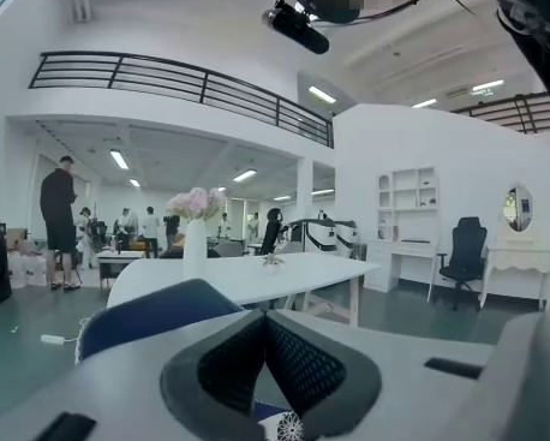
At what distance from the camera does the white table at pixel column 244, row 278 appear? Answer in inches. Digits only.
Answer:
24.5
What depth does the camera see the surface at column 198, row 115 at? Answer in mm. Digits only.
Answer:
2285
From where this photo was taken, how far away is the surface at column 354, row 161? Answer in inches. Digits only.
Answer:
133.8
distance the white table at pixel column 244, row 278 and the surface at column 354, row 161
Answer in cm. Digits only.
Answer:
353.8
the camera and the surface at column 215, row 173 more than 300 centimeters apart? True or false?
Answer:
True.
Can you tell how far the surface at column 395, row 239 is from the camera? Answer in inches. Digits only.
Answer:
104.4
